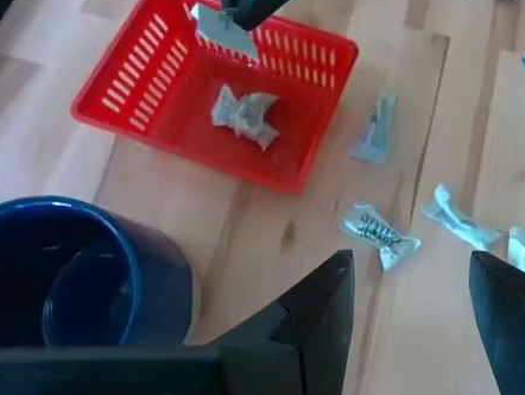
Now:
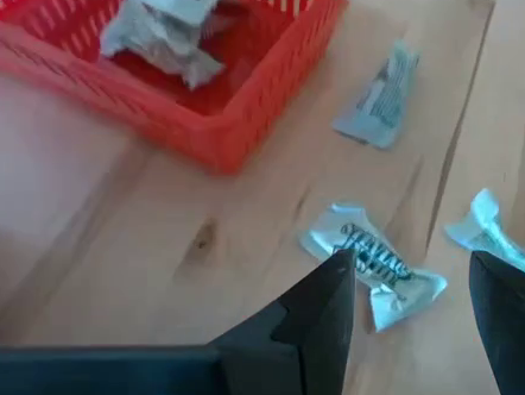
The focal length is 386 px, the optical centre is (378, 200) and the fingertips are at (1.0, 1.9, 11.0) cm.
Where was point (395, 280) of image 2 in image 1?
[392, 243]
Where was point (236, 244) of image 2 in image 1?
[306, 233]
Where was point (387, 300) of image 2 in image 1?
[388, 255]
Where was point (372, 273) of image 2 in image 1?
[379, 241]
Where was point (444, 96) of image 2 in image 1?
[416, 122]
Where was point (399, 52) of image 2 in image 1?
[383, 100]
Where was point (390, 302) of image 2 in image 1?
[390, 256]
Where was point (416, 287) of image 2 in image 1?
[404, 246]
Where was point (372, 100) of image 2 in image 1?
[370, 136]
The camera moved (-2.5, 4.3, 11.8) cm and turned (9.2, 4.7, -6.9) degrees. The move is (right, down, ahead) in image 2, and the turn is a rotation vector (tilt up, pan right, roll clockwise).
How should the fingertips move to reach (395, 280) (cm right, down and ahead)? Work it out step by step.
Same point in image 1: (392, 243)
Lens distortion: small
With the camera's turn undone = (392, 243) rotated by (-9.2, -4.7, 6.9) degrees = (351, 307)
Parallax in x = 351 − 395 = -44 px
Pixels from centre = 351 − 378 = -27 px
Depth = (focal length × move right − pixels from centre × move ahead) / parallax = (386 × (-2.5) − (-27) × 11.8) / (-44) = (-965 − (-318.6)) / (-44) = -646.4 / (-44) = 14.7 cm
Right of the camera = (x − centre x) × depth / focal length = (395 − 378) × 14.7 / 386 = 0.6 cm
Down from the camera = (y − centre y) × depth / focal length = (280 − 200) × 14.7 / 386 = 3.0 cm
Offset = (right, down, depth) − fingertips = (0.6, 3.0, 14.7) − (1.0, 1.9, 11.0) = (-0.4, 1.1, 3.7) cm
Is that point where the fingertips would close? no
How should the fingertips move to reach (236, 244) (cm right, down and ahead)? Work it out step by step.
Same point in image 1: (306, 233)
Lens distortion: small
With the camera's turn undone = (306, 233) rotated by (-9.2, -4.7, 6.9) degrees = (263, 287)
Parallax in y = 287 − 244 = 43 px
Pixels from centre = 287 − 200 = 87 px
Depth = (focal length × move down − pixels from centre × move ahead) / parallax = (386 × 4.3 − 87 × 11.8) / 43 = (1659.8 − 1026.6) / 43 = 633.2 / 43 = 14.7 cm
Right of the camera = (x − centre x) × depth / focal length = (236 − 378) × 14.7 / 386 = -5.4 cm
Down from the camera = (y − centre y) × depth / focal length = (244 − 200) × 14.7 / 386 = 1.7 cm
Offset = (right, down, depth) − fingertips = (-5.4, 1.7, 14.7) − (1.0, 1.9, 11.0) = (-6.4, -0.2, 3.7) cm
Is that point where the fingertips would close? no
